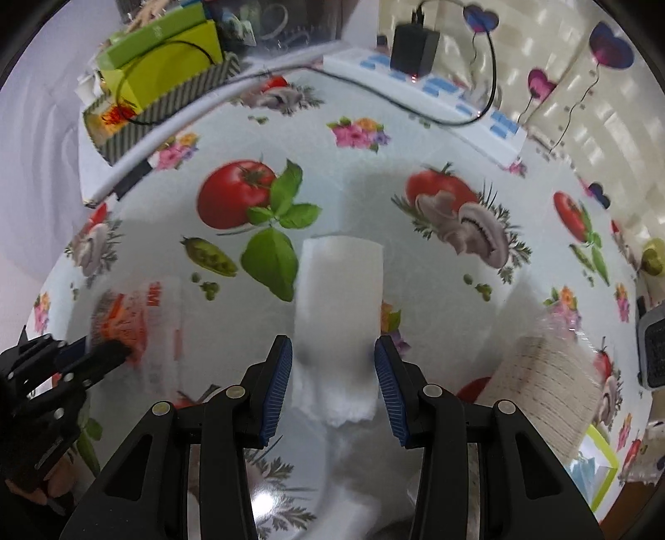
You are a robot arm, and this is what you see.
- Depth of the folded white towel at [339, 299] from the viewer? Answer in a sentence.
- Measured from the camera, the folded white towel at [339, 299] is 13.1cm away.
- Depth of point [520, 188] from the viewer? Answer in a sentence.
- Measured from the camera, point [520, 188] is 19.0cm away.
- Depth of point [159, 286] from the viewer? Answer in a sentence.
- Measured from the camera, point [159, 286] is 15.4cm away.
- Depth of point [215, 352] from the viewer? Answer in a sentence.
- Measured from the camera, point [215, 352] is 14.0cm away.
- Depth of point [333, 399] from the viewer? Answer in a sentence.
- Measured from the camera, point [333, 399] is 12.6cm away.
- Depth of point [195, 135] from the viewer? Answer in a sentence.
- Measured from the camera, point [195, 135] is 20.6cm away.
- the depth at point [286, 119]? Answer in a sentence.
- The distance from the camera to point [286, 119] is 20.9cm.
